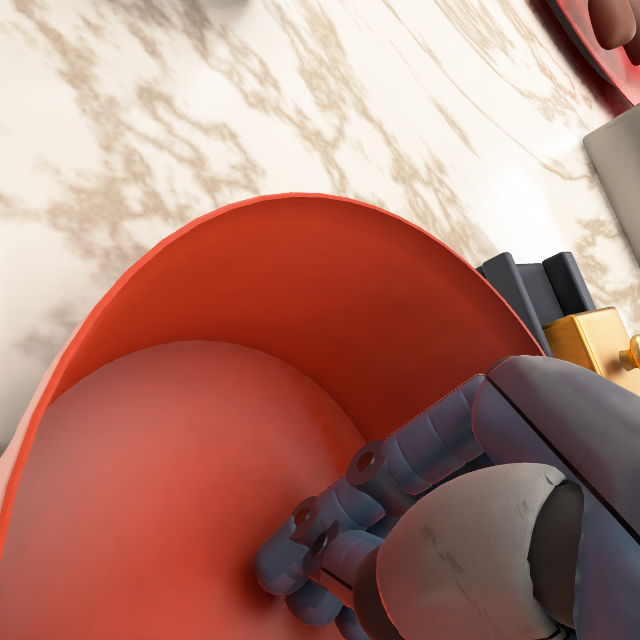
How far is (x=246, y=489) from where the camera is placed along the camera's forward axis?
6.20 inches

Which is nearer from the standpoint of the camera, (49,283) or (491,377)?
(491,377)

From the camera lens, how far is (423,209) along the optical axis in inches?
11.01

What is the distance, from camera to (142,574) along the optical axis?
132 millimetres

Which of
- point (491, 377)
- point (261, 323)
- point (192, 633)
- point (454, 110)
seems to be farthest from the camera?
point (454, 110)

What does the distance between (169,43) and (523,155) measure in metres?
0.277

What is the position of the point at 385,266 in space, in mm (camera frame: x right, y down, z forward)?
(17, -14, 143)

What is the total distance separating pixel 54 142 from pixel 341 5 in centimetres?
20.5

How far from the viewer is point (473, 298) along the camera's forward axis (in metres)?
0.149

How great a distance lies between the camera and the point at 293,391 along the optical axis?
181mm

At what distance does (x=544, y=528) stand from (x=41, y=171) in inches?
5.95

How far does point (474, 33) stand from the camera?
42.2cm

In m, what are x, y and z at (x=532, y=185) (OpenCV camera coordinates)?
(0.148, -0.093, 0.386)

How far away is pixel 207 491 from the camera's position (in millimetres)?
150

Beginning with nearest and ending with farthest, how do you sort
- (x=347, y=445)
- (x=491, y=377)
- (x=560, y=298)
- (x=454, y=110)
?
(x=491, y=377) → (x=347, y=445) → (x=560, y=298) → (x=454, y=110)

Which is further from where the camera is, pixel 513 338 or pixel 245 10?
pixel 245 10

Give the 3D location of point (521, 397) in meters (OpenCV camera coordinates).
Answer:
(0.036, 0.014, 0.099)

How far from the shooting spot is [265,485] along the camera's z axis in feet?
0.531

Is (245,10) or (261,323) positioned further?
(245,10)

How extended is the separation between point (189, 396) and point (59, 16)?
129 millimetres

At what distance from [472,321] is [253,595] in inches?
3.71

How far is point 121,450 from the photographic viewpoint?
139 millimetres

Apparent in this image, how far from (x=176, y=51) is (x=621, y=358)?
23.1cm
